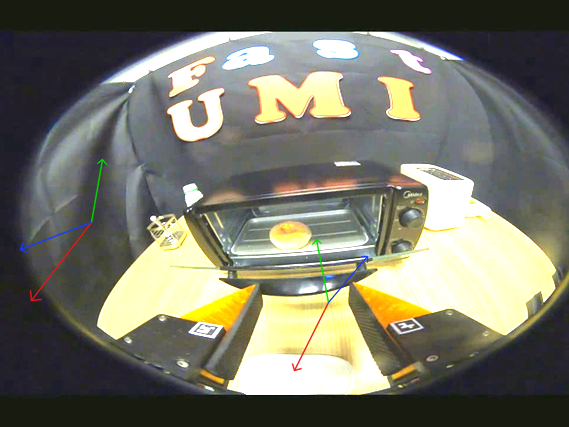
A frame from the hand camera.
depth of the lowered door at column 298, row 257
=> approx. 30.9 centimeters
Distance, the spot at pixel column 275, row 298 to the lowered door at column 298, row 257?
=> approx. 9.2 centimeters
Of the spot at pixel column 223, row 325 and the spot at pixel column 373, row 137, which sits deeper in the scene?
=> the spot at pixel column 373, row 137
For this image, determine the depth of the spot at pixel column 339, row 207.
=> approx. 45.1 centimeters
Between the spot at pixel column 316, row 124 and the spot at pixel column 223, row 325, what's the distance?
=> approx. 69.3 centimeters
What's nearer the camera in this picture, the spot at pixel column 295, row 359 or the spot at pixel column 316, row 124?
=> the spot at pixel column 295, row 359
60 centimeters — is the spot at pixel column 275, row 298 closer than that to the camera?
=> yes
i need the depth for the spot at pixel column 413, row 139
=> approx. 57.7 centimeters
